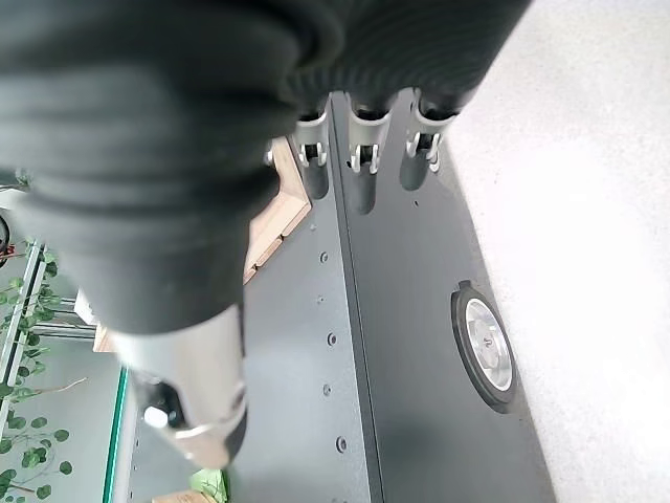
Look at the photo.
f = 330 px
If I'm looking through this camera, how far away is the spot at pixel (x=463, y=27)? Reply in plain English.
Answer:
The spot at pixel (x=463, y=27) is at a depth of 6.4 cm.
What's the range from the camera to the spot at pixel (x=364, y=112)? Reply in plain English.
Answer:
The spot at pixel (x=364, y=112) appears at a camera distance of 12.6 cm.
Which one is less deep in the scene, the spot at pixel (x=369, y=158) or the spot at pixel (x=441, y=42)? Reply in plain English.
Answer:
Depth-wise, of the spot at pixel (x=369, y=158) and the spot at pixel (x=441, y=42), the nearer is the spot at pixel (x=441, y=42).
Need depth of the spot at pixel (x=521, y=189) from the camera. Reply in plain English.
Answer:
Looking through the camera, the spot at pixel (x=521, y=189) is about 56.8 cm away.
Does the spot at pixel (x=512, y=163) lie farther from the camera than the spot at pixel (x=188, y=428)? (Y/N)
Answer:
Y
